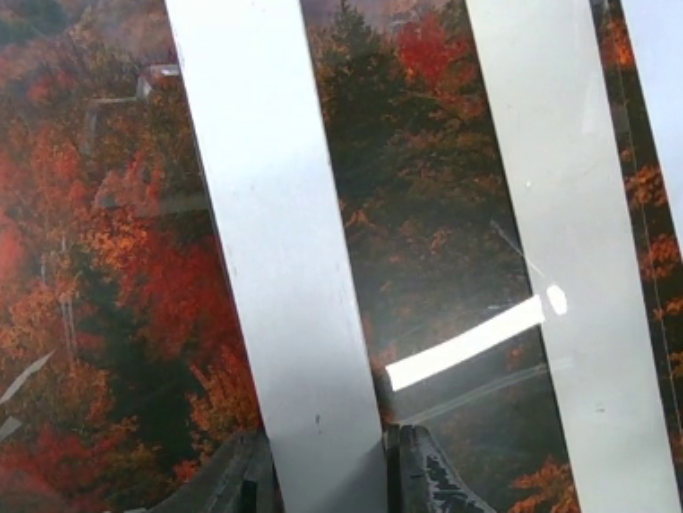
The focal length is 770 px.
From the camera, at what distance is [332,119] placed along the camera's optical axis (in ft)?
0.49

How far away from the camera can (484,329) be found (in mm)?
161

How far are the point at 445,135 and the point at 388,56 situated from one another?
0.061 feet

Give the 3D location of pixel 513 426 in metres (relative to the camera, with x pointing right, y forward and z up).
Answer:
(0.038, 0.165, -0.037)

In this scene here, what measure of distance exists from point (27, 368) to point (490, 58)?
0.11 meters

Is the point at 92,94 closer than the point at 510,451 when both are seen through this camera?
Yes

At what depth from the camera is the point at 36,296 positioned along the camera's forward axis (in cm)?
14.4

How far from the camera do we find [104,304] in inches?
5.75

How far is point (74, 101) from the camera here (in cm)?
14.0

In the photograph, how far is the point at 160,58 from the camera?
5.55 inches

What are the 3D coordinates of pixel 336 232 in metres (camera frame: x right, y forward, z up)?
(-0.001, 0.151, 0.004)

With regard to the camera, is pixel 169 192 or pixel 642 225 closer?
pixel 169 192

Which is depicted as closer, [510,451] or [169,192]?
[169,192]

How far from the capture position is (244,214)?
14.7cm

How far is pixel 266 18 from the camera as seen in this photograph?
0.470 feet

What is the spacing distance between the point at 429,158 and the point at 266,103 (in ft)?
0.11

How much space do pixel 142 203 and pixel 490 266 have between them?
7.0cm

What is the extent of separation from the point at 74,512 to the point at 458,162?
103mm

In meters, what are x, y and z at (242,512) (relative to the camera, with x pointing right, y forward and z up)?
(-0.014, 0.104, -0.035)

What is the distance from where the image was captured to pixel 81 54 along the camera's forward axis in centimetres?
13.9

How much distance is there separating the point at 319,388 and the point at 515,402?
1.72 inches
